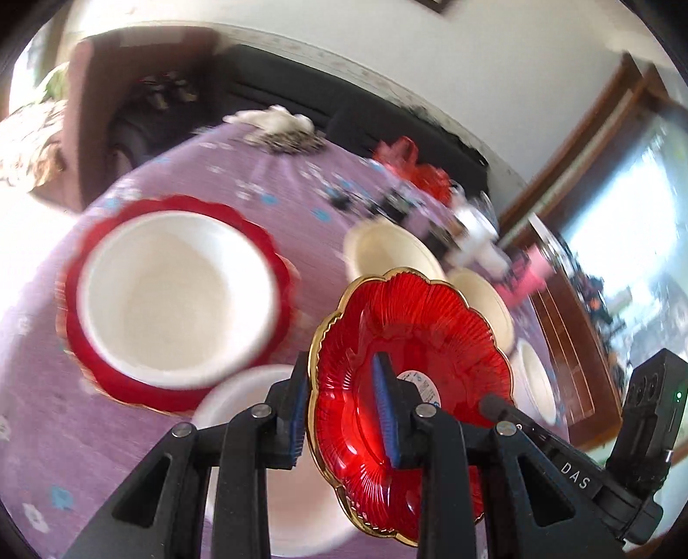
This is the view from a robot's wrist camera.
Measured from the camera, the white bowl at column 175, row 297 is 8 inches away.
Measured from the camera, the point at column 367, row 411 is 4 inches away.
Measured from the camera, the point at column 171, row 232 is 8 inches away.
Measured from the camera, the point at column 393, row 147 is 43 inches away.
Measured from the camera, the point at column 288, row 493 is 6 inches away.
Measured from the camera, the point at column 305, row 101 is 47 inches away.
